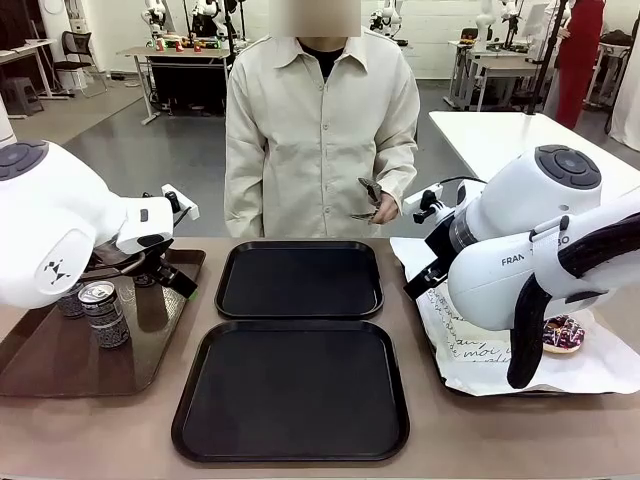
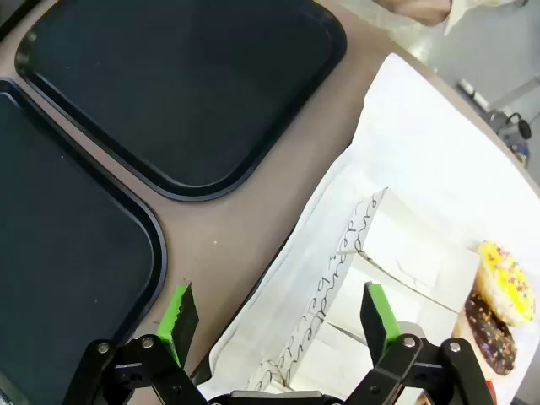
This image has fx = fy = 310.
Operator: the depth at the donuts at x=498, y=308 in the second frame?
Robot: around 20.4 centimeters
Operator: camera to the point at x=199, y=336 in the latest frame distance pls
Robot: around 23.5 centimeters
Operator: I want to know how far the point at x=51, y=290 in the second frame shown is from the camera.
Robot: around 22.1 centimeters
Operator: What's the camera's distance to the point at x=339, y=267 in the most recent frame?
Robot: around 21.2 centimeters
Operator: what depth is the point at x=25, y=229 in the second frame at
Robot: around 22.6 centimeters
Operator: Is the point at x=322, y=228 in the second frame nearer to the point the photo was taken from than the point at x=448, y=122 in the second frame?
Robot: yep
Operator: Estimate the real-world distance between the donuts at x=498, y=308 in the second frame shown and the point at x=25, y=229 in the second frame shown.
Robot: around 43.9 centimeters
